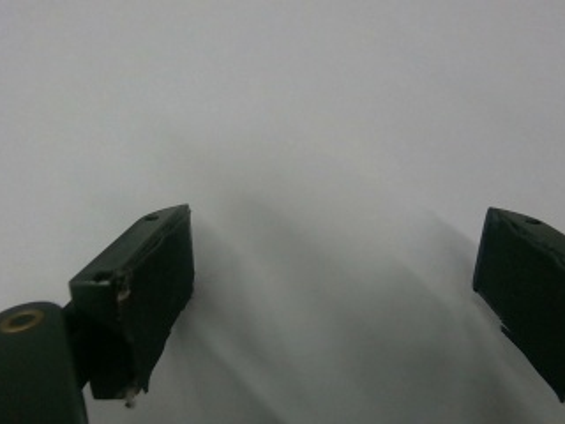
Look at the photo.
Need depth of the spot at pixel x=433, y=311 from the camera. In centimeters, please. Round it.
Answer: 13 cm
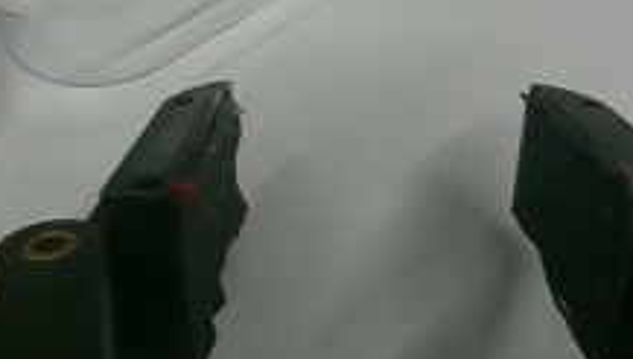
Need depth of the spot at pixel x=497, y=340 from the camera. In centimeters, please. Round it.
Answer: 11 cm
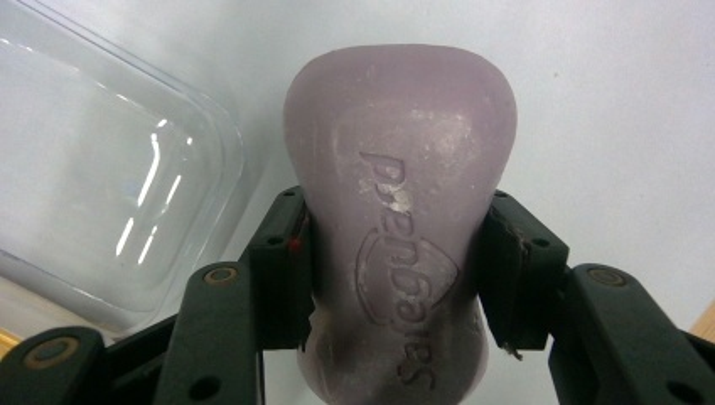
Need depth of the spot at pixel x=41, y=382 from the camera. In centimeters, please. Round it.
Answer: 5 cm
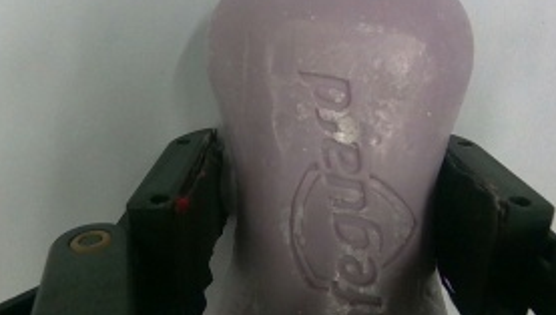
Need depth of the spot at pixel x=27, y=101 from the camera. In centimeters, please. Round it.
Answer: 10 cm
